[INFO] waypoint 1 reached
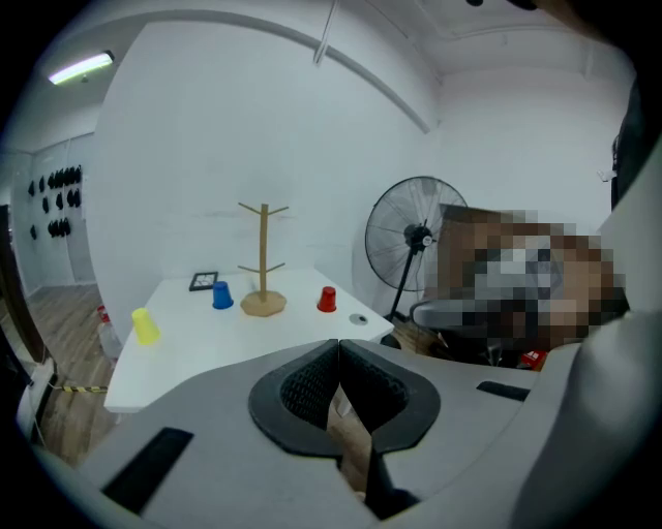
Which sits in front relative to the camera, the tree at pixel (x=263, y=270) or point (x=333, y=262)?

tree at pixel (x=263, y=270)

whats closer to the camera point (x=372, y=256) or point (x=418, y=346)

point (x=372, y=256)

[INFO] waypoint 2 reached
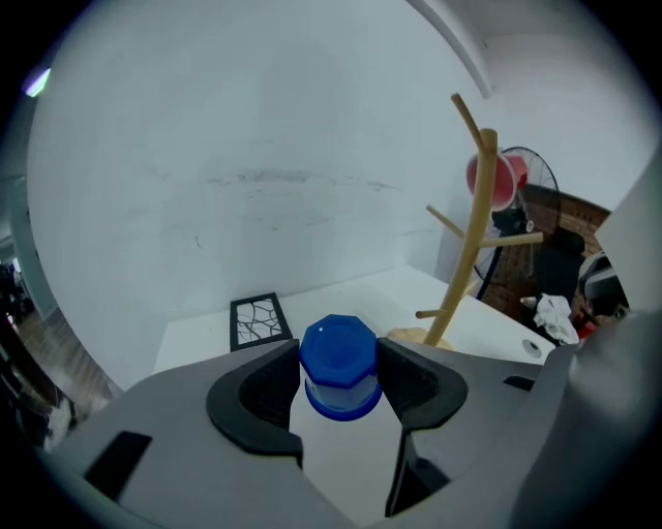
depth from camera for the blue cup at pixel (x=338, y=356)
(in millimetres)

84

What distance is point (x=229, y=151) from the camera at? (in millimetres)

222

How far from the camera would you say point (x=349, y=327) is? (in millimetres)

97

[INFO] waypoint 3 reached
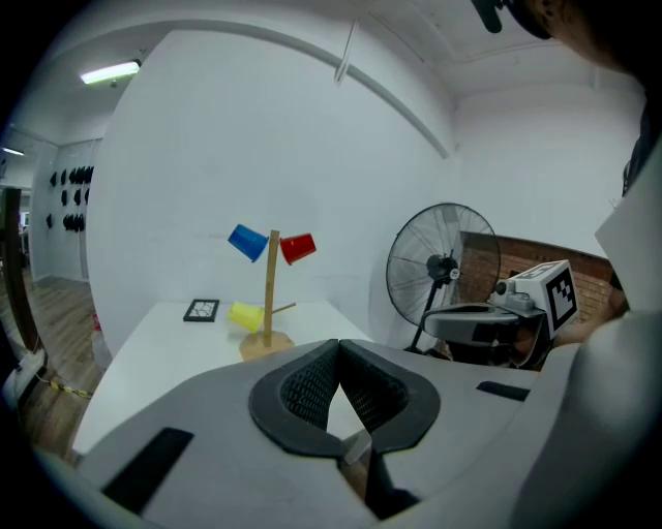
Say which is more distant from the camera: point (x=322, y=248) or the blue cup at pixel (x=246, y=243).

point (x=322, y=248)

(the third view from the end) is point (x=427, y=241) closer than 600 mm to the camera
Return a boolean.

False

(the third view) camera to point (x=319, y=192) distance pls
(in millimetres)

700

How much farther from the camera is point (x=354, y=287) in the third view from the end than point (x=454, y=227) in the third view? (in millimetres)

452

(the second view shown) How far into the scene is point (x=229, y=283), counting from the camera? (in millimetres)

313

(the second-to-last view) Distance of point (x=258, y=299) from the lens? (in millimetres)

351

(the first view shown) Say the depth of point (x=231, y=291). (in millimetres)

554

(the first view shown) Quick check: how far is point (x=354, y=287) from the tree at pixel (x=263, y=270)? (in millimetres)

882

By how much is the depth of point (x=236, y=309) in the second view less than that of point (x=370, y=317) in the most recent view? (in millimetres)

767

